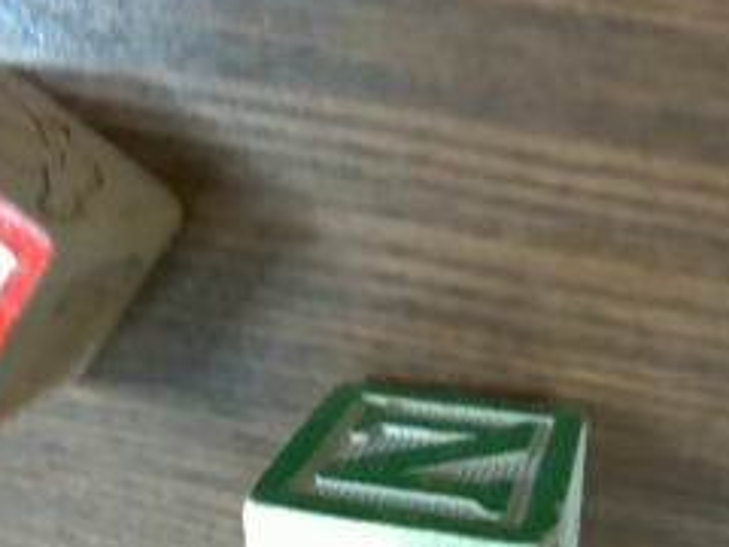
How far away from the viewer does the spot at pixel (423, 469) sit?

Looks like 98 millimeters.

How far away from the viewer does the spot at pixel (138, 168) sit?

Looks like 120 millimeters.

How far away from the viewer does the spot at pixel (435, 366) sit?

Looks like 118 millimeters.

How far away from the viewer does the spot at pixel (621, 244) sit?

Looks like 110 millimeters.

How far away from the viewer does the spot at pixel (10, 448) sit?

Looks like 135 millimeters.

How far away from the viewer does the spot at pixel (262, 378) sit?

Looks like 124 millimeters.

